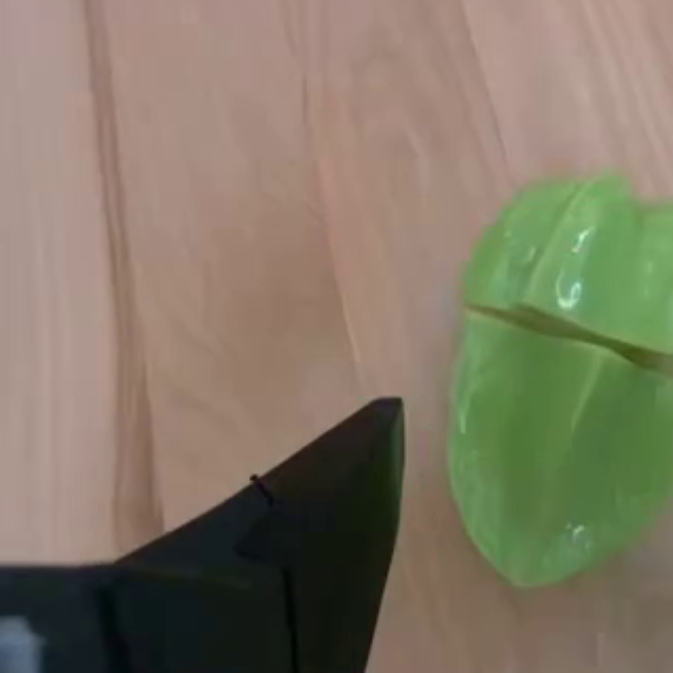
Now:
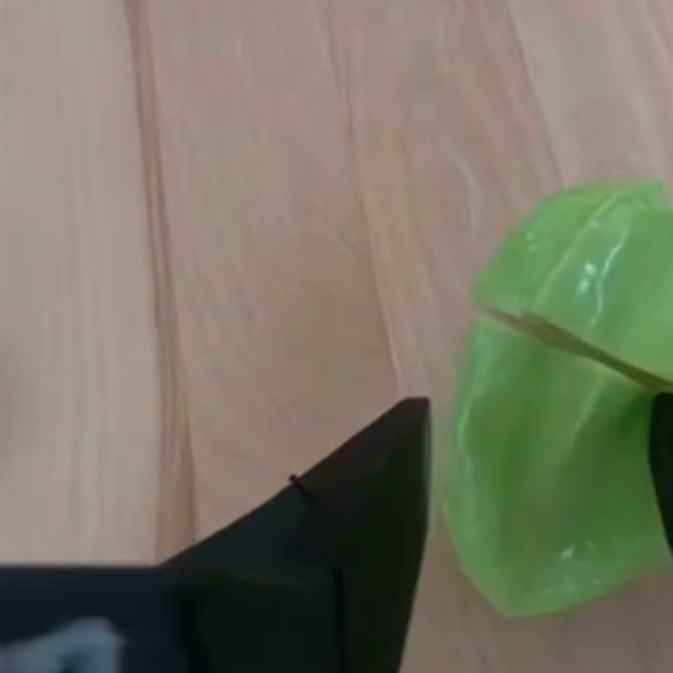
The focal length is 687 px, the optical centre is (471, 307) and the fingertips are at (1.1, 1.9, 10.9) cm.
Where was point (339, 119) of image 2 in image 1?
[294, 86]
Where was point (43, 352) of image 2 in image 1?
out of view
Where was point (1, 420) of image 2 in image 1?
out of view
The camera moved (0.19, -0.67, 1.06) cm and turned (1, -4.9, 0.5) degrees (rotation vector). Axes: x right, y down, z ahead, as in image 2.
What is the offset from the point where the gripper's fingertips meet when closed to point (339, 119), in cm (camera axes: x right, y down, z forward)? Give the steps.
In image 1: (294, 86)
Lens distortion: small
Corrected for the turn = (294, 86) rotated by (-1, 4.9, -0.5) degrees = (354, 104)
Disparity in x = 354 − 339 = 15 px
Pixels from centre = 354 − 471 = -117 px
Depth = (focal length × move right − pixels from centre × move ahead) ÷ disparity = (687 × 0.19 − (-117) × 1.06) ÷ 15 = (130.53 − (-124.02)) ÷ 15 = 254.55 ÷ 15 = 17.0 cm
Right of the camera = (x − centre x) × depth ÷ focal length = (339 − 471) × 17.0 ÷ 687 = -3.3 cm
Down from the camera = (y − centre y) × depth ÷ focal length = (119 − 307) × 17.0 ÷ 687 = -4.7 cm
Offset = (right, down, depth) − fingertips = (-3.3, -4.7, 17.0) − (1.1, 1.9, 10.9) = (-4.4, -6.6, 6.1) cm
Would closing now pinch that exact spot? no
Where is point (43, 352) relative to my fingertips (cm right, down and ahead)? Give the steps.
In image 1: out of view, so can't triangulate
Estimated depth ≈ 15.5 cm
Right of the camera = (x − centre x) × depth ÷ focal length = (43 − 471) × 15.5 ÷ 687 = -9.7 cm
Down from the camera = (y − centre y) × depth ÷ focal length = (352 − 307) × 15.5 ÷ 687 = 1.0 cm
Offset = (right, down, depth) − fingertips = (-9.7, 1.0, 15.5) − (1.1, 1.9, 10.9) = (-10.8, -0.9, 4.6) cm
Would closing now pinch that exact spot? no
